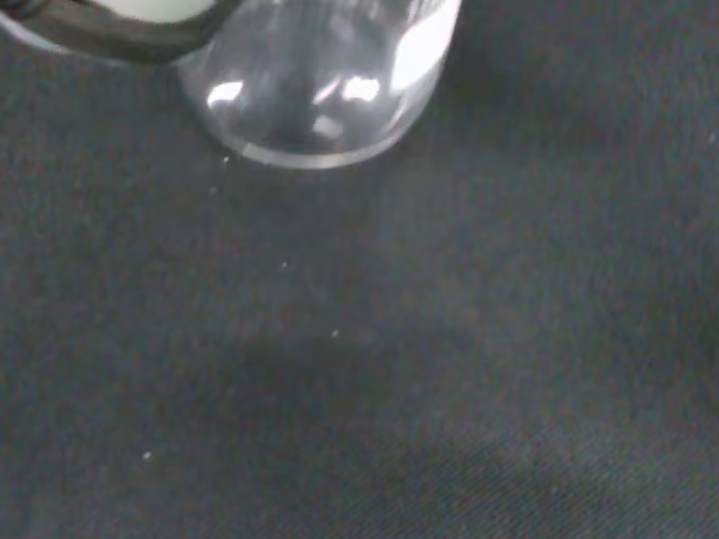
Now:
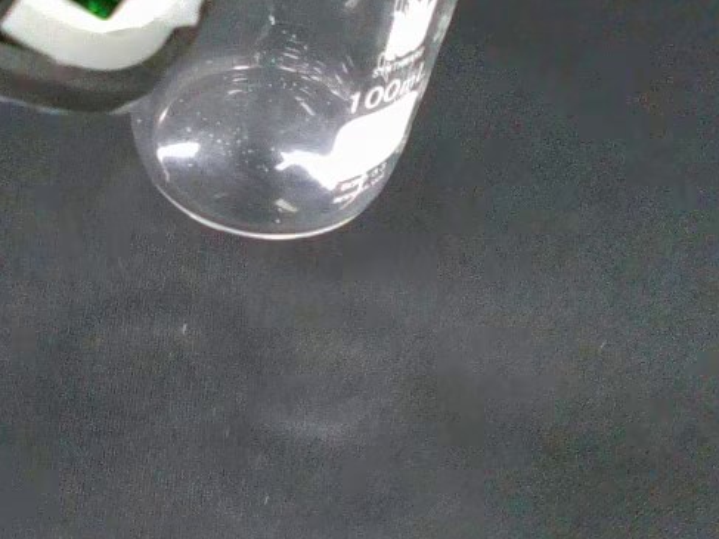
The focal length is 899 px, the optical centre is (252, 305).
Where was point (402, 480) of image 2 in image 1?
[494, 302]
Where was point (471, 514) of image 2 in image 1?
[580, 333]
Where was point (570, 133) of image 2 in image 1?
out of view
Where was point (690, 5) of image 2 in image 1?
out of view
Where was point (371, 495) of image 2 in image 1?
[459, 321]
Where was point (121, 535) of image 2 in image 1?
[175, 383]
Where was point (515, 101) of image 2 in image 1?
out of view
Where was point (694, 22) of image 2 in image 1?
out of view
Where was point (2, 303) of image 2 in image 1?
[18, 147]
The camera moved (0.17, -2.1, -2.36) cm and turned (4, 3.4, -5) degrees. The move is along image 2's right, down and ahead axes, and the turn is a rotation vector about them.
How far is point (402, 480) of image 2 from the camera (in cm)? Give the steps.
In image 1: (494, 302)
Lens distortion: small
With the camera's turn undone = (494, 302) rotated by (-4, -3.4, 5) degrees = (435, 383)
Disparity in y = 383 - 480 = -97 px
Pixels from centre = 383 - 305 = 78 px
Depth = (focal length * move down - pixels from centre * move ahead) / disparity = (899 * (-2.1) - 78 * (-2.36)) / (-97) = (-1887.9 - (-184.08)) / (-97) = -1703.82 / (-97) = 17.6 cm
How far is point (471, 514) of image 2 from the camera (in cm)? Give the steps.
In image 1: (580, 333)
Lens distortion: small
With the camera's turn undone = (580, 333) rotated by (-4, -3.4, 5) degrees = (516, 421)
Disparity in y = 421 - 514 = -93 px
Pixels from centre = 421 - 305 = 116 px
Depth = (focal length * move down - pixels from centre * move ahead) / disparity = (899 * (-2.1) - 116 * (-2.36)) / (-93) = (-1887.9 - (-273.76)) / (-93) = -1614.14 / (-93) = 17.4 cm
